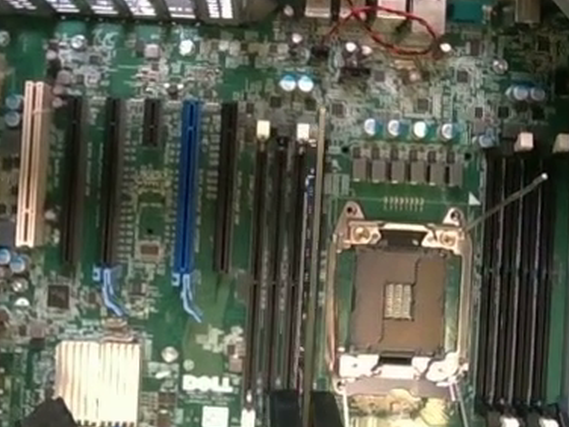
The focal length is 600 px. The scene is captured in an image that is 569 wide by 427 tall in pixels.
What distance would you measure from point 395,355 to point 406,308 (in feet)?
0.085

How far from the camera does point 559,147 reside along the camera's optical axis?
12.28 inches

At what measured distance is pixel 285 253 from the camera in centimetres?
32.4

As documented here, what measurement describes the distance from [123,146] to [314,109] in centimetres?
10.5

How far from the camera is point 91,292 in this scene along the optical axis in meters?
0.320

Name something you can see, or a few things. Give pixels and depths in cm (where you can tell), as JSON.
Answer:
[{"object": "motherboard", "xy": [150, 253], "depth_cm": 32.1}, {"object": "socket", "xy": [401, 299], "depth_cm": 32.8}, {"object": "ram", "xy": [312, 299]}]

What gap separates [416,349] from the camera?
0.329 meters

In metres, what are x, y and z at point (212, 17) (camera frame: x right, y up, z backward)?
(-0.038, 0.102, -0.305)

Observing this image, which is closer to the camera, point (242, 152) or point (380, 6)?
point (380, 6)

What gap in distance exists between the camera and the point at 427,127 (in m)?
0.323

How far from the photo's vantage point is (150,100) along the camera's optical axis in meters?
0.308

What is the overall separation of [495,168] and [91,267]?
0.738ft

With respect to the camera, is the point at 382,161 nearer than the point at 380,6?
No

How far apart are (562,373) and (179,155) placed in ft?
0.778

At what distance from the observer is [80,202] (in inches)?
12.35

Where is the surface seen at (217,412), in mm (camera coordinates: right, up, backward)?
(-37, -107, -325)

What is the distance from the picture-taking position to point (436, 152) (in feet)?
1.074
